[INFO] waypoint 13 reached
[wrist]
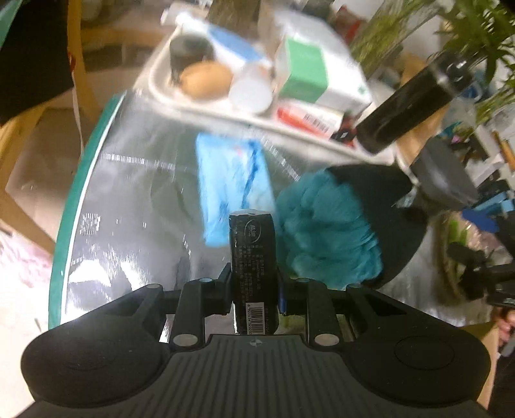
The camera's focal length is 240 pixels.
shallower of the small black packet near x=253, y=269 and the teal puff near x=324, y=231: The small black packet
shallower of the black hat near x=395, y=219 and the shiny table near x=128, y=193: The black hat
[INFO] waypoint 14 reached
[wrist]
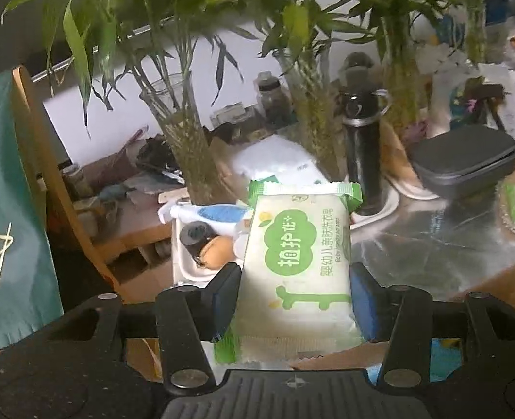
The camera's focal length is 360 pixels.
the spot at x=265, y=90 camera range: 102.0 cm
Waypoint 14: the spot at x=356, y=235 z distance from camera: 62.8 cm
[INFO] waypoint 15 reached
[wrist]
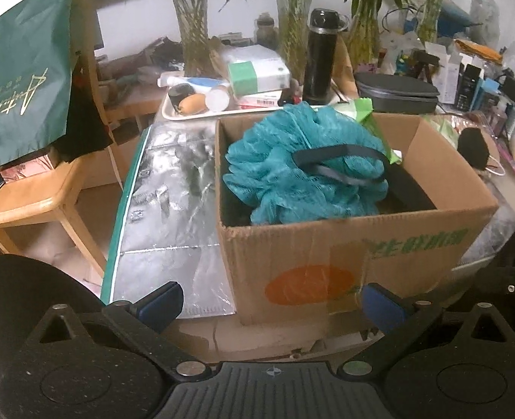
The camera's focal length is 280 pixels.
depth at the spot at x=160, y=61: 86.5 cm
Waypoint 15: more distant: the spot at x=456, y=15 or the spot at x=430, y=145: The spot at x=456, y=15
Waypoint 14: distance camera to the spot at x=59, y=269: 67.0 cm
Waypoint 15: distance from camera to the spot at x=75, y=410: 3.7 cm
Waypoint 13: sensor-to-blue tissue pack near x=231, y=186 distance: 24.9 cm
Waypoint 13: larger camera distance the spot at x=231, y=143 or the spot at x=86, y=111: The spot at x=86, y=111
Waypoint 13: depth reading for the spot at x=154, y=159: 24.4 cm
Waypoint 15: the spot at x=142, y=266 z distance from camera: 36.1 cm
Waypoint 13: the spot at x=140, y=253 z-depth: 20.9 cm
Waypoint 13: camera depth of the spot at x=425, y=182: 36.5 cm
